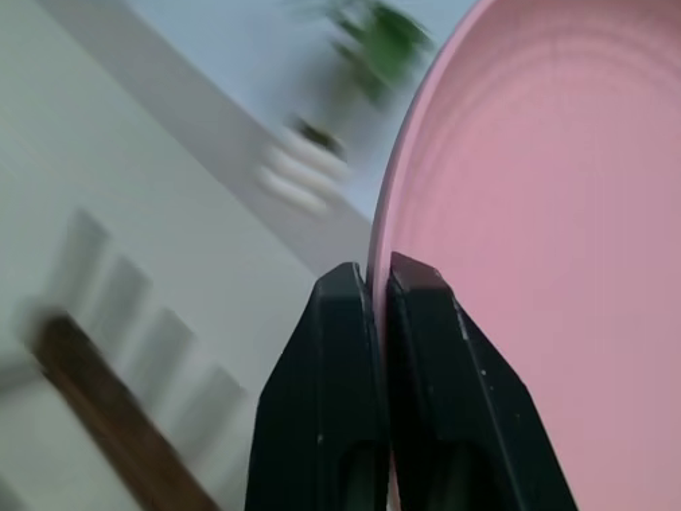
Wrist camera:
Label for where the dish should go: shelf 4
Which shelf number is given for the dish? The dish should go on shelf 4.
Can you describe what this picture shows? A dark two-fingered gripper grips the edge of a round pink dish, while a blurred green plant in a white pot and a brown wooden piece appear behind it.
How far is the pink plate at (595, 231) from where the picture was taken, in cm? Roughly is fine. 15
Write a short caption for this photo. A black gripper holds a pink plate by its rim, with a blurry plant in the background.
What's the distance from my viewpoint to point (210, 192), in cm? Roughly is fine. 57
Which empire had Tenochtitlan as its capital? The Aztec Empire
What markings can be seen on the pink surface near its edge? Faint curved ridges following the rim
